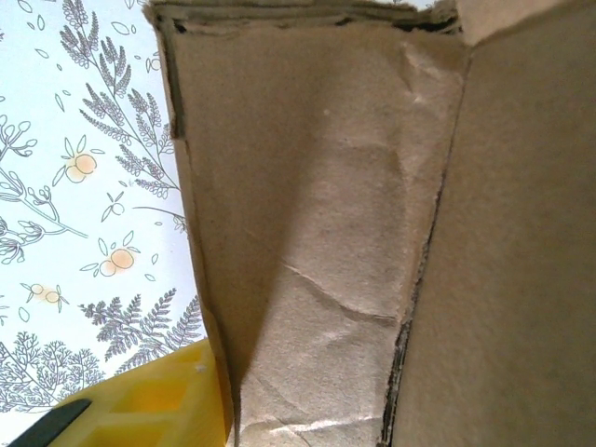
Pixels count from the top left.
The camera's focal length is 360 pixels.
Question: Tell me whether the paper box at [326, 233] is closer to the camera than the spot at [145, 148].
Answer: Yes.

